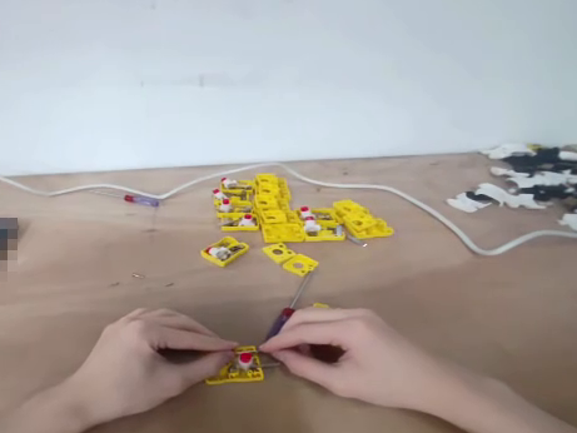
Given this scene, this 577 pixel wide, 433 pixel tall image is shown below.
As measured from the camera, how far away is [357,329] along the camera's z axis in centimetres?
29.7

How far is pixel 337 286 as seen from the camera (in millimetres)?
436

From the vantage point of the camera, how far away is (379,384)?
0.940 ft

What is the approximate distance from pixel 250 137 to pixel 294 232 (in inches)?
9.60

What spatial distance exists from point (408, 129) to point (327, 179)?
0.17 m

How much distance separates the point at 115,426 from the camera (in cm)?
27.2

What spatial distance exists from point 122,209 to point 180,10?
0.33 meters

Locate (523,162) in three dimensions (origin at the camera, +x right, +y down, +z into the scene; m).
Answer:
(0.362, -0.112, 0.756)

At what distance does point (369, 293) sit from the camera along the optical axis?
43.2cm

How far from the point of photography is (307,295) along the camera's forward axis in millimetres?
419

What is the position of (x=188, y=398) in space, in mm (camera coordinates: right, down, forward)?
(-80, 194, 301)

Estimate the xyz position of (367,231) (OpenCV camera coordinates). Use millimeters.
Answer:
(90, 25, 521)

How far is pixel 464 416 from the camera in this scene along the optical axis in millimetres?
285

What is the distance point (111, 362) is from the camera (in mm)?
259

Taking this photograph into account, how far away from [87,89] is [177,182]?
0.21 metres

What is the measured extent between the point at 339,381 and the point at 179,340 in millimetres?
123

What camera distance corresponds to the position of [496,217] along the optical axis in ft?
1.94

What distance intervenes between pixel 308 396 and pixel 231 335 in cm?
8.8
